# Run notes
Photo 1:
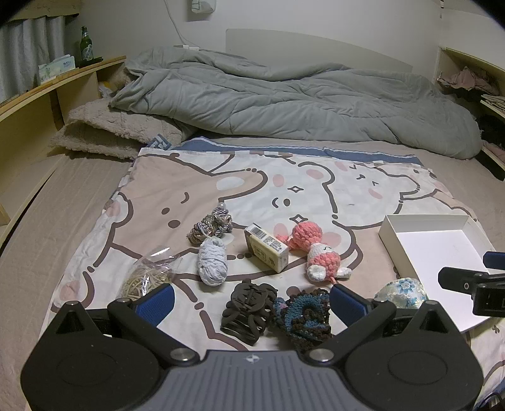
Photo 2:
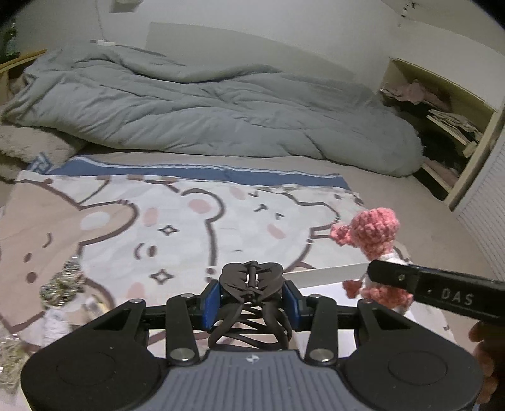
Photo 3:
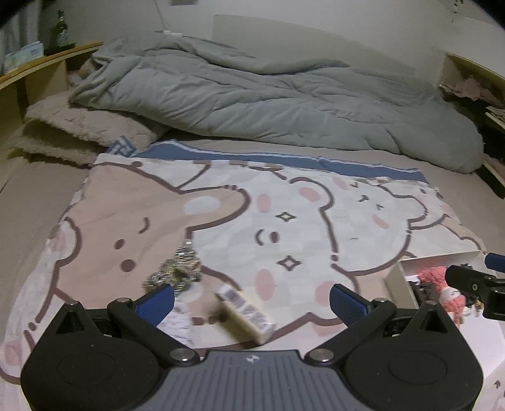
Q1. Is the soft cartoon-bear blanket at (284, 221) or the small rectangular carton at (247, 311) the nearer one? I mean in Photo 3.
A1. the small rectangular carton

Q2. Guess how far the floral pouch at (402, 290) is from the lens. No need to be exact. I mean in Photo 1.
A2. around 30 cm

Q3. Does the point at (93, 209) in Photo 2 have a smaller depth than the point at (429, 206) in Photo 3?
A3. yep

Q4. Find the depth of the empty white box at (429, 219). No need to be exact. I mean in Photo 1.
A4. around 43 cm

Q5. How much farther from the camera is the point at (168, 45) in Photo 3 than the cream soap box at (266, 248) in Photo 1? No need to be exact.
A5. 25 cm

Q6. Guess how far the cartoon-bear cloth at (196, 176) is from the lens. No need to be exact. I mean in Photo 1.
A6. around 57 cm

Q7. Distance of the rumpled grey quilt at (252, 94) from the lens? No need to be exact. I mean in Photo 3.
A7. around 64 cm

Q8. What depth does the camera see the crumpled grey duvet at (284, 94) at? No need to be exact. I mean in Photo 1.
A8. around 82 cm

